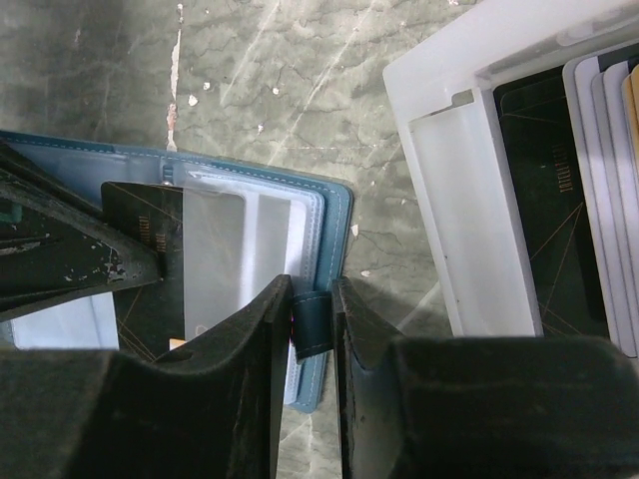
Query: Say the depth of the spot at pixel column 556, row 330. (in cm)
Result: 12.9
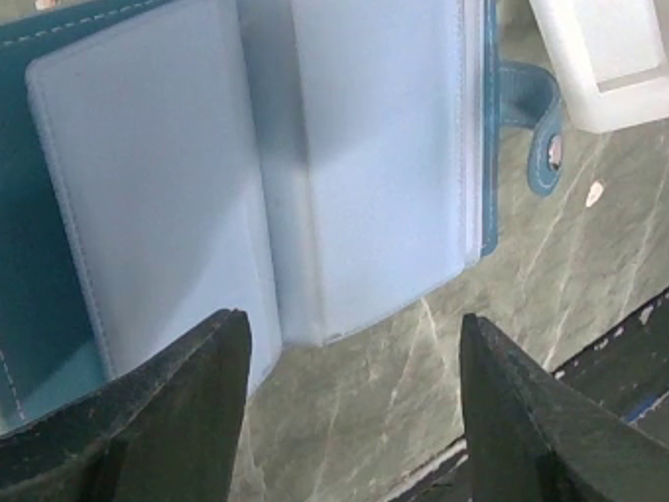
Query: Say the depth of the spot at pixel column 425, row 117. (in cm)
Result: 19.9
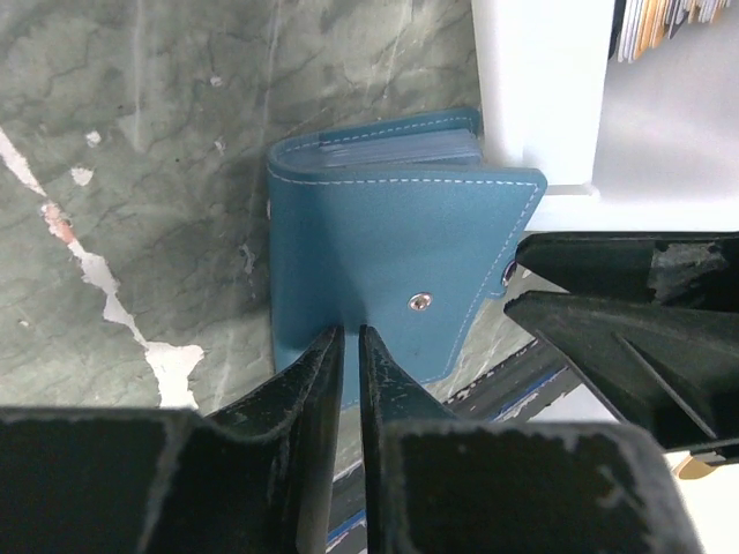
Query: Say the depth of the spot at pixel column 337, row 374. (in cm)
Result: 9.9
